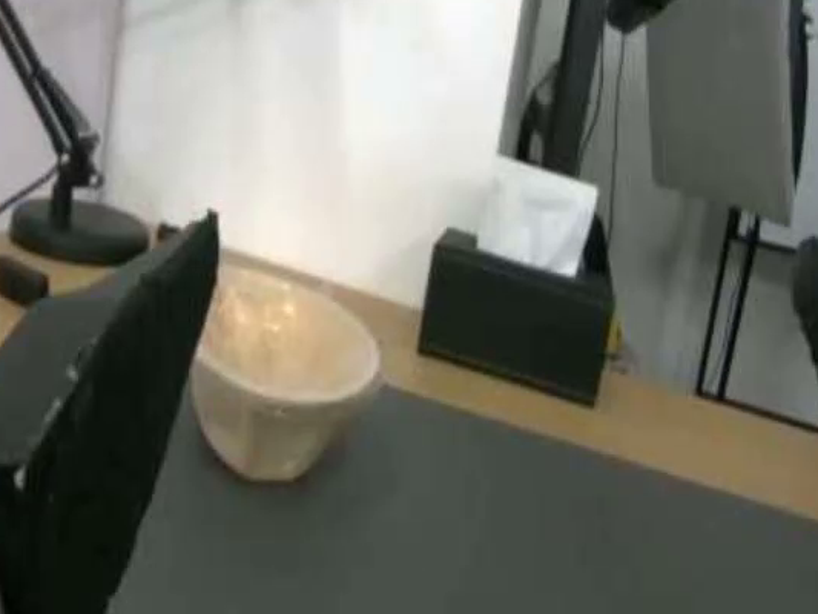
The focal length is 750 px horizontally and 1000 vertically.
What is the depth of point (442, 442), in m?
0.614
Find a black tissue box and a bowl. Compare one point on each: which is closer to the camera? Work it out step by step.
Black tissue box: pixel (510, 320), depth ≈ 78.2 cm
Bowl: pixel (270, 412), depth ≈ 44.5 cm
Compare the depths: 44.5 < 78.2
Closer to the camera: bowl
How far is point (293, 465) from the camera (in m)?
0.485
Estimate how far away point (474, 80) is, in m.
0.930
